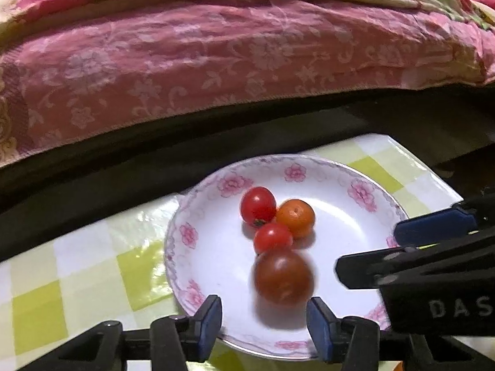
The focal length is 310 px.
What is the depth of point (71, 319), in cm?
19.3
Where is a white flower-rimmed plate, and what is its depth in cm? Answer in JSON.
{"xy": [360, 193], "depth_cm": 25.3}
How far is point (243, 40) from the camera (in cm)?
23.6
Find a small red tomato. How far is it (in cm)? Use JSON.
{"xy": [272, 237], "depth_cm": 21.5}
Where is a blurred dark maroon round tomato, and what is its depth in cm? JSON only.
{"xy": [283, 276], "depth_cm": 17.8}
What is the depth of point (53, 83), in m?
0.185
